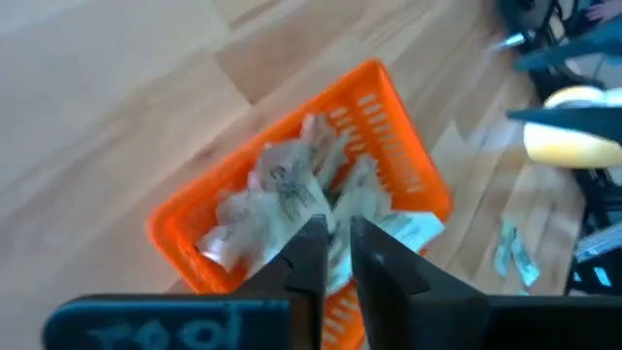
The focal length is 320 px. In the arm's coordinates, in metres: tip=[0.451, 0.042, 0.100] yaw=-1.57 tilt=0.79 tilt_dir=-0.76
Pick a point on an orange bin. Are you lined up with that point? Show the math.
Orange bin: at (360, 102)
Going straight down, the gripper lands at: (259, 234)
Error right in the picture ≈ 0.063 m
Error up in the picture ≈ 0.085 m
Picture right, in the arm's axes = (cos(yaw), sin(yaw)) = (cos(-1.57), sin(-1.57)) = (0.001, -1.000)
Picture up, in the arm's axes = (-sin(yaw), cos(yaw)) = (1.000, 0.001)
Move = error right × picture right + error up × picture up = 0.063 × (0.001, -1.000) + 0.085 × (1.000, 0.001) = (0.085, -0.063) m
New position = tip + move = (0.451, 0.042) + (0.085, -0.063) = (0.536, -0.021) m
Length of the move = √(0.085² + (-0.063)²) = 0.106 m
Lined up (within 0.02 m)? 0.106 ≥ 0.02, so no
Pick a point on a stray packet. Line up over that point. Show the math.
Stray packet: at (508, 228)
Going straight down, the gripper lands at: (259, 234)
Error right in the picture ≈ 0.332 m
Error up in the picture ≈ 0.008 m
Picture right, in the arm's axes = (cos(yaw), sin(yaw)) = (cos(-1.57), sin(-1.57)) = (0.001, -1.000)
Picture up, in the arm's axes = (-sin(yaw), cos(yaw)) = (1.000, 0.001)
Move = error right × picture right + error up × picture up = 0.332 × (0.001, -1.000) + 0.008 × (1.000, 0.001) = (0.008, -0.332) m
New position = tip + move = (0.451, 0.042) + (0.008, -0.332) = (0.459, -0.290) m
Length of the move = √(0.008² + (-0.332)²) = 0.332 m
Already lined up (within 0.02 m)? 0.332 ≥ 0.02, so no
